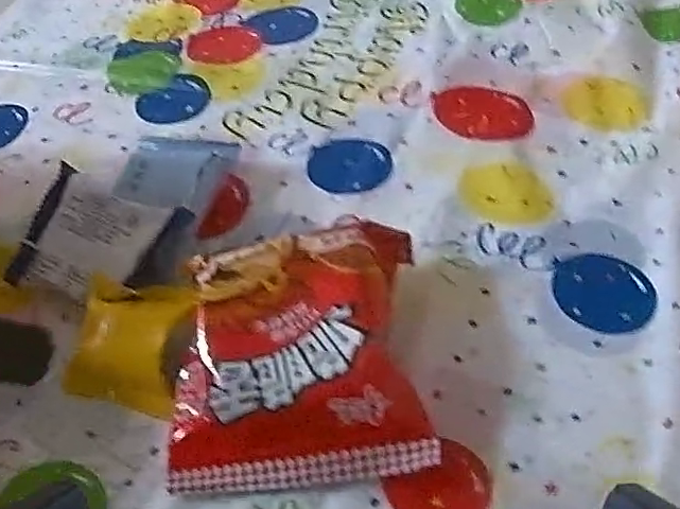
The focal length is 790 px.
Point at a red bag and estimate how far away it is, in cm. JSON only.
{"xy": [292, 396], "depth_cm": 28.1}
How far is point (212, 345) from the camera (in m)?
0.298
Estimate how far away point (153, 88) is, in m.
0.444
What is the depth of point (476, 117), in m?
0.384
